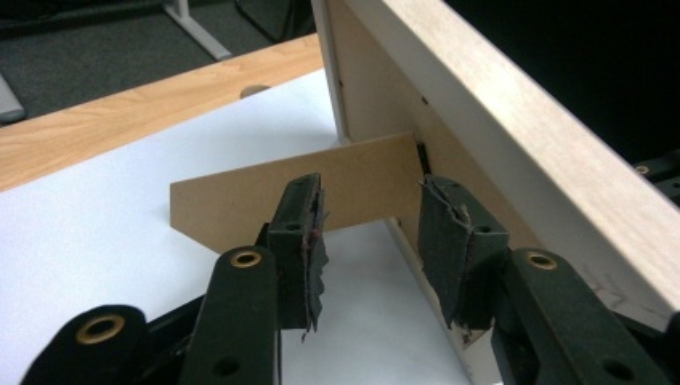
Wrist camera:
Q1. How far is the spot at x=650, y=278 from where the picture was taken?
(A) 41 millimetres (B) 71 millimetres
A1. B

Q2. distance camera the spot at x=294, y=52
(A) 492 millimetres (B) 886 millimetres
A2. A

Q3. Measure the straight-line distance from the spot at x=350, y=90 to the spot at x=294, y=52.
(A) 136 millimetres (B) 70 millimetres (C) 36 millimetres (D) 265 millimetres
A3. D

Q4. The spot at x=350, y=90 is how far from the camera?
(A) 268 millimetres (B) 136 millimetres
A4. A

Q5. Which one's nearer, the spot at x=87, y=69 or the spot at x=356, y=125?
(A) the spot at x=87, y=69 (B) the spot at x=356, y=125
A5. B

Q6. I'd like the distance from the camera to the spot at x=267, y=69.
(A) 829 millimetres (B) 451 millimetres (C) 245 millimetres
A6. B

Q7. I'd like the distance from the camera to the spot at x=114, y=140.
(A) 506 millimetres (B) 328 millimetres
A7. B

